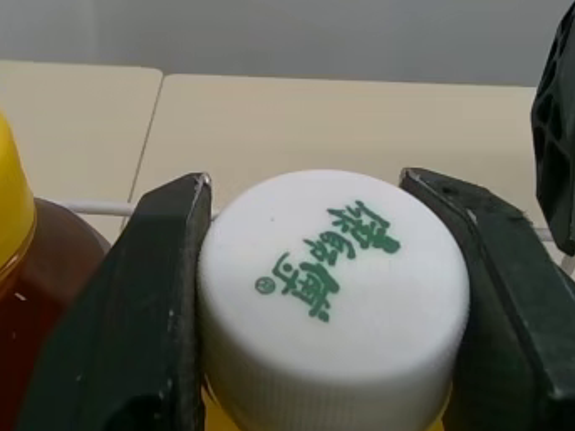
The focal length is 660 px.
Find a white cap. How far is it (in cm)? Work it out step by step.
Pixel: (336, 279)
Endpoints: (202, 321), (465, 321)
Span in pixels = 465 - 202 = 263 px
Real span ≈ 2.9 cm
Distance = focal length × real span / span in pixels = 660 × 2.9 / 263 = 7.3 cm
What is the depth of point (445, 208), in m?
0.085
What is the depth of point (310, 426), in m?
0.070
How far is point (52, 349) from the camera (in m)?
0.062
